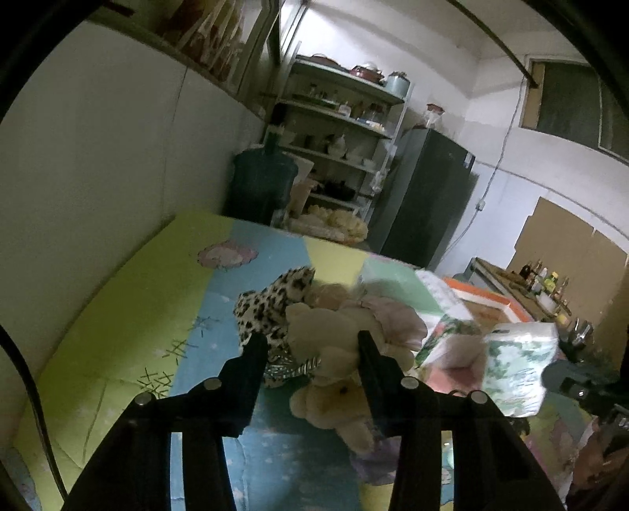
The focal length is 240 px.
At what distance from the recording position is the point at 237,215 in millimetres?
939

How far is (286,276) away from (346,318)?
0.076 m

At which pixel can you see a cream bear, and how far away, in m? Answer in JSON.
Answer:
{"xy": [334, 397], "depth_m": 0.138}

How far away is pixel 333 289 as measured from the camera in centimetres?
18.9

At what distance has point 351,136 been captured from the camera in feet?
6.195

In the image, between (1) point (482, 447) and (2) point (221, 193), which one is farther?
(2) point (221, 193)

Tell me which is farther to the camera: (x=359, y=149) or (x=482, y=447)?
(x=359, y=149)

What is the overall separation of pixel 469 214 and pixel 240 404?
243.7cm

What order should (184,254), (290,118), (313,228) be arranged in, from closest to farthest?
(184,254) → (313,228) → (290,118)

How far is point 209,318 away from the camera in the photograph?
0.690ft

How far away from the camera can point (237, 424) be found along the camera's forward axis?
0.209 ft

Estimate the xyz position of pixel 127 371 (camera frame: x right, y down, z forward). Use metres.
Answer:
(-0.138, 0.073, 0.132)

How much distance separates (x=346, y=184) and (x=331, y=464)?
2.199 meters

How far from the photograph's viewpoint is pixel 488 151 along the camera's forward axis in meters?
1.614

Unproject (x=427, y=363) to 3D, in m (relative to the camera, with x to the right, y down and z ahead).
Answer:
(0.122, 0.093, 0.223)

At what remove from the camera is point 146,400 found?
60 mm

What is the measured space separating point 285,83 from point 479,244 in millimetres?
2203

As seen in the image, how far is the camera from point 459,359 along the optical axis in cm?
22.6

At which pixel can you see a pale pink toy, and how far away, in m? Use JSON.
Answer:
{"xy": [393, 322], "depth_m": 0.137}

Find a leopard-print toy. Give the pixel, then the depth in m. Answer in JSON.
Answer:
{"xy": [271, 303], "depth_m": 0.176}
